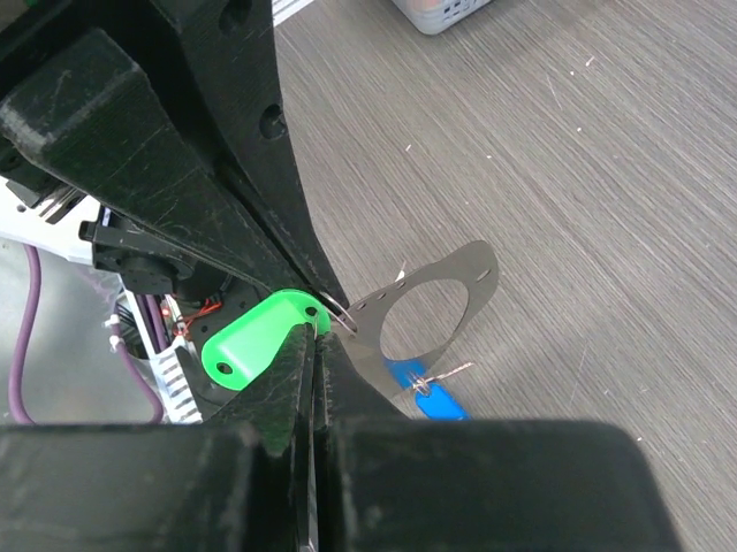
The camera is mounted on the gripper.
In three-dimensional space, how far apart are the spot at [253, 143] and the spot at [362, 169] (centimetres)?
Looks like 34.3 cm.
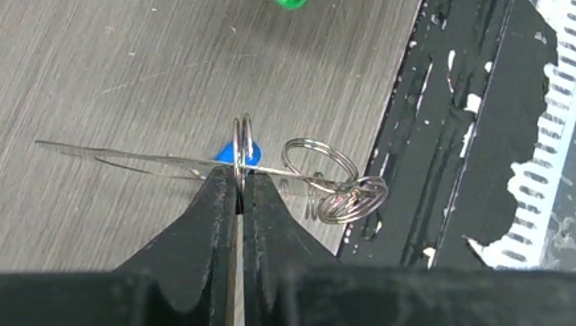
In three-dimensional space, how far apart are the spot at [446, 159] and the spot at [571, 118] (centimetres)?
Looks like 9.5 cm.
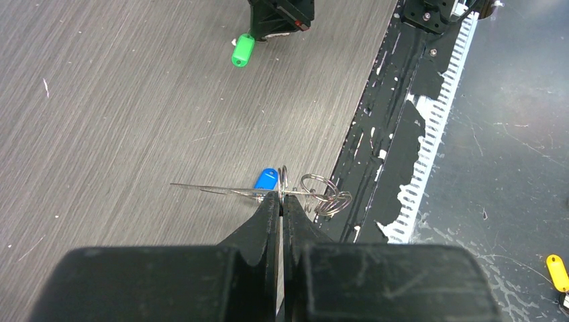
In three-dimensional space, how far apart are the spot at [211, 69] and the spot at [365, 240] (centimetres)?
Looks like 30.5 cm.
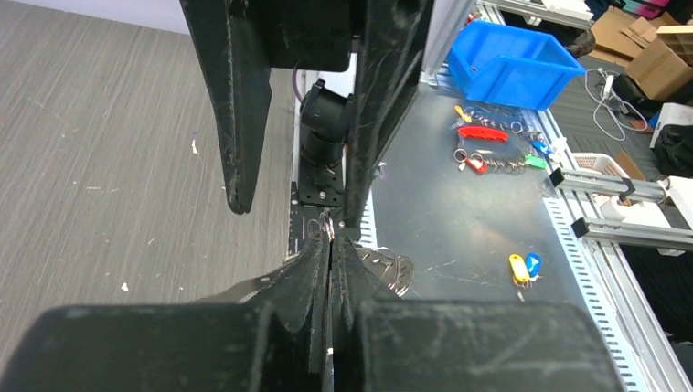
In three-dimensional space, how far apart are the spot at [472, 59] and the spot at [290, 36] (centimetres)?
Looks like 85.6 cm.
